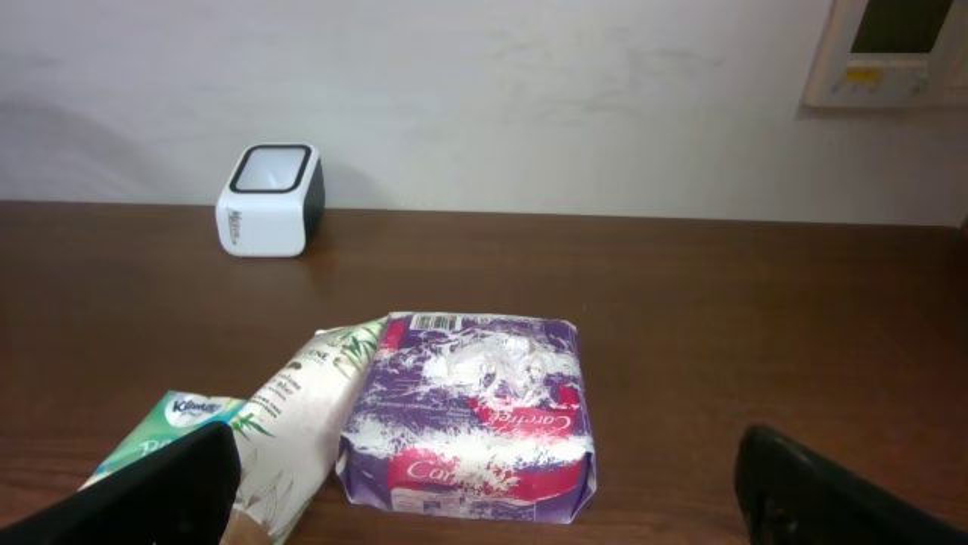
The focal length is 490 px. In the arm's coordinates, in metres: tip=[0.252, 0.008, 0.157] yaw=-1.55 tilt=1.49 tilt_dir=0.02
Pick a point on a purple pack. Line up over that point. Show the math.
Purple pack: pixel (469, 447)
Where the gripper would land: below the picture
Error right in the picture ≈ -0.006 m
Error up in the picture ≈ 0.101 m
Picture right, in the arm's axes = (cos(yaw), sin(yaw)) = (cos(-1.55), sin(-1.55)) = (0.021, -1.000)
Picture up, in the arm's axes = (-sin(yaw), cos(yaw)) = (1.000, 0.021)
Move = error right · picture right + error up · picture up = -0.006 · (0.021, -1.000) + 0.101 · (1.000, 0.021) = (0.101, 0.008) m
Target = tip + move = (0.252, 0.008) + (0.101, 0.008) = (0.353, 0.016) m
Length of the move = √(0.101² + 0.008²) = 0.101 m
Lined up to begin with (within 0.02 m)? 0.101 ≥ 0.02, so no
